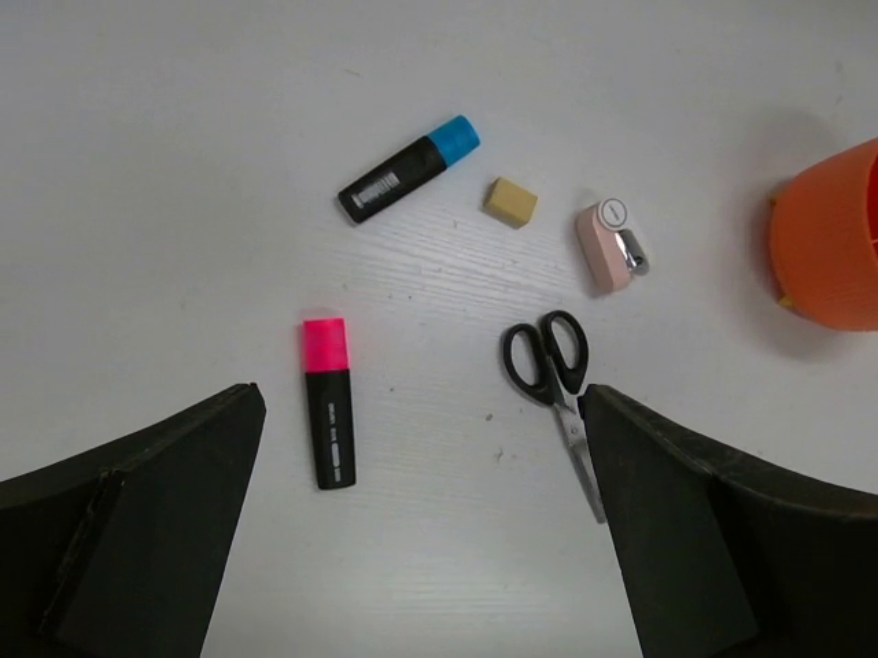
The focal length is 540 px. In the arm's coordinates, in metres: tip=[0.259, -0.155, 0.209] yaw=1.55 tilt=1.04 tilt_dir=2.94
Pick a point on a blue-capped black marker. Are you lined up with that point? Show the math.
Blue-capped black marker: pixel (428, 156)
Going straight down, the gripper lands at: (345, 398)
Gap right in the image ~ 0.052 m
Gap up in the image ~ 0.159 m
Image right, in the arm's axes = (cos(yaw), sin(yaw)) = (cos(1.55), sin(1.55)) = (0.021, 1.000)
Image up, in the arm's axes = (-sin(yaw), cos(yaw)) = (-1.000, 0.021)
Move = gap right * image right + gap up * image up = 0.052 * (0.021, 1.000) + 0.159 * (-1.000, 0.021) = (-0.158, 0.055) m
Target = tip + move = (0.259, -0.155) + (-0.158, 0.055) = (0.101, -0.100) m
Length of the move = sqrt((-0.158)**2 + 0.055**2) = 0.167 m
Lined up (within 0.02 m)? 0.167 >= 0.02, so no
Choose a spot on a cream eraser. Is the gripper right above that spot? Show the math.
Cream eraser: pixel (511, 202)
Going straight down, the gripper lands at: (345, 398)
Gap right in the image ~ 0.112 m
Gap up in the image ~ 0.135 m
Image right, in the arm's axes = (cos(yaw), sin(yaw)) = (cos(1.55), sin(1.55)) = (0.021, 1.000)
Image up, in the arm's axes = (-sin(yaw), cos(yaw)) = (-1.000, 0.021)
Move = gap right * image right + gap up * image up = 0.112 * (0.021, 1.000) + 0.135 * (-1.000, 0.021) = (-0.133, 0.115) m
Target = tip + move = (0.259, -0.155) + (-0.133, 0.115) = (0.126, -0.040) m
Length of the move = sqrt((-0.133)**2 + 0.115**2) = 0.176 m
Lined up (within 0.02 m)? 0.176 >= 0.02, so no
